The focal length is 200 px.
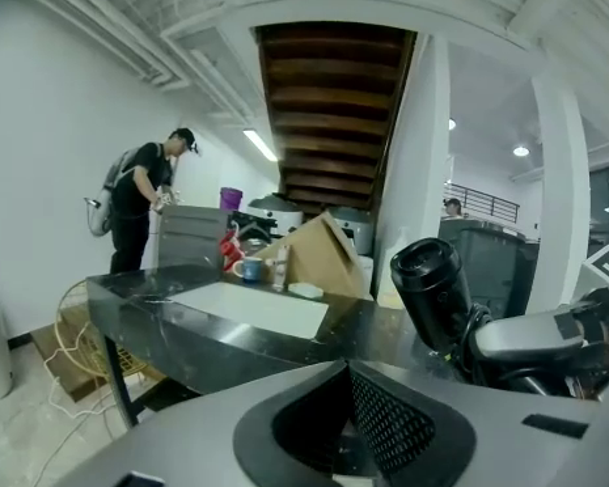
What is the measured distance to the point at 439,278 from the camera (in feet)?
0.459

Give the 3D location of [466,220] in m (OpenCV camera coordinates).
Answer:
(0.904, -0.152, 0.886)

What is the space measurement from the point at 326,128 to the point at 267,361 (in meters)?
2.253

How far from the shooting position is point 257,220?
1336mm

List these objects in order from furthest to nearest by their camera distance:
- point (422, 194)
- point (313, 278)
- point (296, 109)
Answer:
point (296, 109) > point (422, 194) > point (313, 278)

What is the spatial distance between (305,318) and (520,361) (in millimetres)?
473

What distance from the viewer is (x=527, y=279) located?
81.3cm

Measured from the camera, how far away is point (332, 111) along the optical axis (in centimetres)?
190.6

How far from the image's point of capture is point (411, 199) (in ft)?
3.820

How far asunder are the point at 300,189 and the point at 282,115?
3.637ft

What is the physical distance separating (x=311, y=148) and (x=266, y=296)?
204.9cm

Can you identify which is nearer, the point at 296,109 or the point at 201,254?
the point at 201,254

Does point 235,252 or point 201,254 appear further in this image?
point 201,254

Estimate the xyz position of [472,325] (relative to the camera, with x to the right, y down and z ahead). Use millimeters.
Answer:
(129, 63, 111)

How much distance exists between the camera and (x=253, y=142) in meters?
3.607

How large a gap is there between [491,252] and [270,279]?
1.222 metres

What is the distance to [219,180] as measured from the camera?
3479 mm

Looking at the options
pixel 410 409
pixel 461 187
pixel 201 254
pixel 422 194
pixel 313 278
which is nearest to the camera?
pixel 410 409

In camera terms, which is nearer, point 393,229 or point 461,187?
point 393,229

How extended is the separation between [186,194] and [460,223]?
332.6 cm

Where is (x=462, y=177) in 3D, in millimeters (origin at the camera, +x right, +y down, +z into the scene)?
(4033, -1865, 4059)

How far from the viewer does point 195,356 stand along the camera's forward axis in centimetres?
34.4

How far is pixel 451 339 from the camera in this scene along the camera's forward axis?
15.1cm
